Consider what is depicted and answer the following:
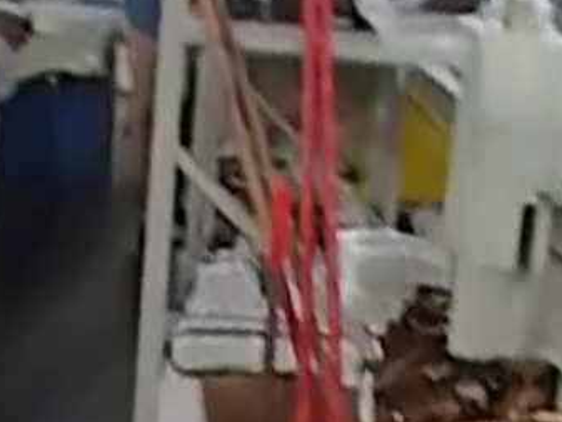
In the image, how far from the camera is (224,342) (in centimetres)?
260.9

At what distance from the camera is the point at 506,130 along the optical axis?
0.859m

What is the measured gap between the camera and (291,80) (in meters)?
2.655

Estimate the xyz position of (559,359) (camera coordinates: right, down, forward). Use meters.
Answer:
(0.207, 0.110, 0.984)

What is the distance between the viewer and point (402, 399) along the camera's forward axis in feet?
3.955

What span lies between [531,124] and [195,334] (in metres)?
1.927

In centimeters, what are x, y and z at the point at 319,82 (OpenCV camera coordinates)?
(5.9, -19.4, 204.2)

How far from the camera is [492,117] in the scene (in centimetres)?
89.1

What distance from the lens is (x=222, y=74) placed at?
107.56 inches

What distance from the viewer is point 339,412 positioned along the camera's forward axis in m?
2.221

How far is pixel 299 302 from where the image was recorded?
2109 mm

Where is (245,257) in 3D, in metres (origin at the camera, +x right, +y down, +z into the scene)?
(-0.077, 0.105, 2.993)

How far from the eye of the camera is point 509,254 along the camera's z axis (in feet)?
3.034
